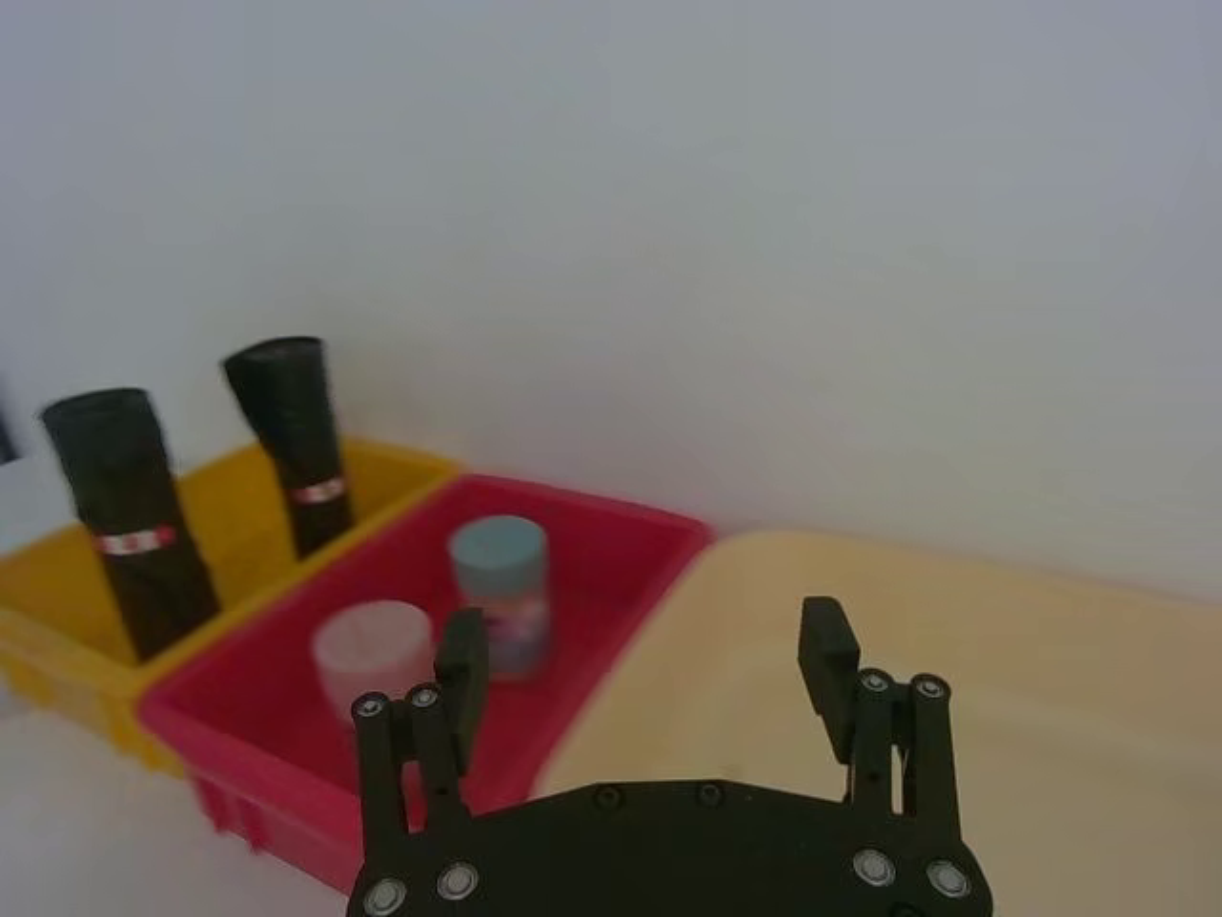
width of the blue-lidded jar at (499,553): 4 cm
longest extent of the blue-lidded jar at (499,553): 9 cm
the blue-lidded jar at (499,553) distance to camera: 38 cm
